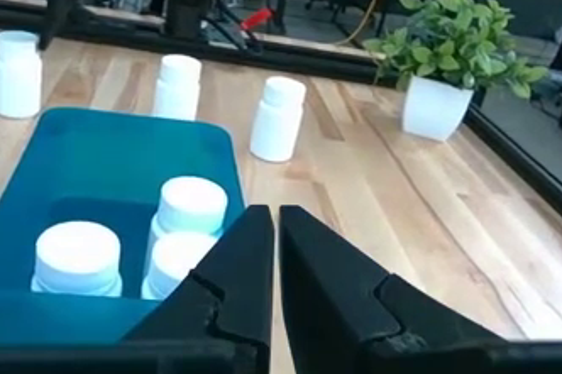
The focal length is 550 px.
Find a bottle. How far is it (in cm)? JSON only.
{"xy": [276, 126], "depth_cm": 48.6}
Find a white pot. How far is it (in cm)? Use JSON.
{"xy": [437, 102], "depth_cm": 58.5}
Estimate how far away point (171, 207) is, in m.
0.232
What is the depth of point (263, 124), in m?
0.491
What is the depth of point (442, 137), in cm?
61.2
